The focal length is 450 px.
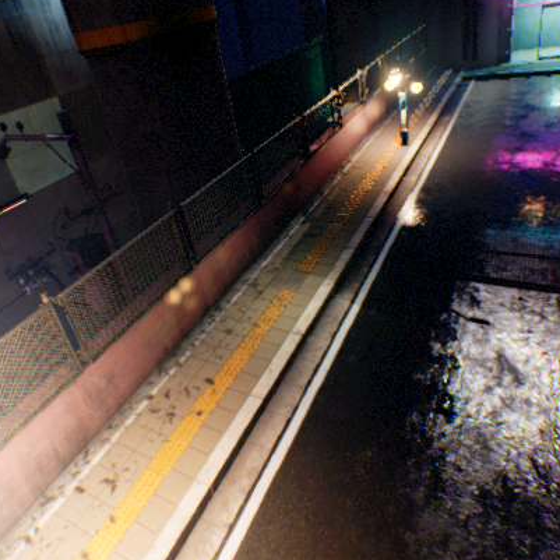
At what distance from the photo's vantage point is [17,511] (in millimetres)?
5755

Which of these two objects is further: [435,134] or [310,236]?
[435,134]

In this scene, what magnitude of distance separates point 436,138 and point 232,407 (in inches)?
467

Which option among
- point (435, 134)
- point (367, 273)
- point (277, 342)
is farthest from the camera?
point (435, 134)

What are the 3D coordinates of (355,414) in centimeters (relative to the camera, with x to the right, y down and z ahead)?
(103, 180, 660)

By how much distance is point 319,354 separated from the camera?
25.0ft

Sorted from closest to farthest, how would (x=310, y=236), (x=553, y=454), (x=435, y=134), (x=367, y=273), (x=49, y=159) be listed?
1. (x=553, y=454)
2. (x=367, y=273)
3. (x=310, y=236)
4. (x=435, y=134)
5. (x=49, y=159)

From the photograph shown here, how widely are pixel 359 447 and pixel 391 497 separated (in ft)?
2.32

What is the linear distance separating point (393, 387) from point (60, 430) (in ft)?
15.1

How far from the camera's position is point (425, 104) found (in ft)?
57.3

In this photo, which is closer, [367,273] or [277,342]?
[277,342]

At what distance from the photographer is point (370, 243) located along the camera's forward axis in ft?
33.0

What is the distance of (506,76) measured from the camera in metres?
19.4

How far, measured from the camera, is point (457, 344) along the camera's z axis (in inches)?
289

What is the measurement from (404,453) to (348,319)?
8.62 ft

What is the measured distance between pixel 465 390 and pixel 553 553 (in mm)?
2030

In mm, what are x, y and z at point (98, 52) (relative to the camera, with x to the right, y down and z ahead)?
(-3585, -4497, 8105)

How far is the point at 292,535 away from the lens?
5.47m

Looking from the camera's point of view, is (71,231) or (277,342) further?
(71,231)

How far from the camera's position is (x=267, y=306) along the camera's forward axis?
27.9 feet

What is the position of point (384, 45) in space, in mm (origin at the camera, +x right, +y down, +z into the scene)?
(11630, -26150, 46914)

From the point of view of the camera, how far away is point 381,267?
9293mm

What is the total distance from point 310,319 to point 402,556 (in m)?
3.67
